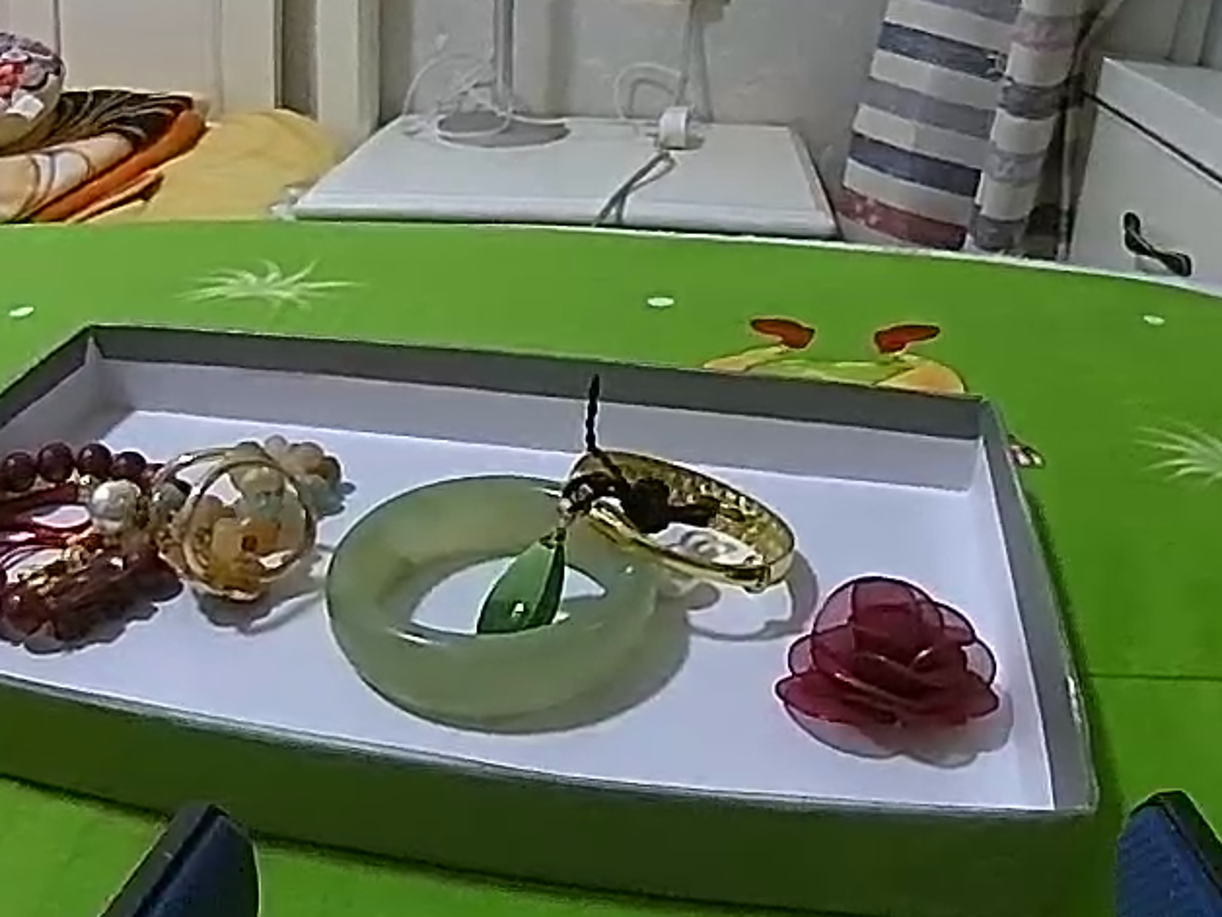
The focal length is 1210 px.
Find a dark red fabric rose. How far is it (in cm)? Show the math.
Position in the image: (888, 678)
Endpoints: (800, 639), (991, 679)
Span in pixels = √((991 - 800)² + (679 - 639)²) = 195 px
Actual span ≈ 4.3 cm
Depth = focal length × actual span / span in pixels = 1210 × 4.3 / 195 = 26.7 cm
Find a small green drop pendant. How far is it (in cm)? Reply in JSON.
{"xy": [522, 594], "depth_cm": 28.0}
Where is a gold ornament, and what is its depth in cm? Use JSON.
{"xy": [246, 522], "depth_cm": 28.8}
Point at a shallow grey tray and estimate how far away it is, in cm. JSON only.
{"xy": [392, 795], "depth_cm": 21.1}
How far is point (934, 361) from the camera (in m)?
0.449
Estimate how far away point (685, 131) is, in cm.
131.2
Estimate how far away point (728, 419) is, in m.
0.355
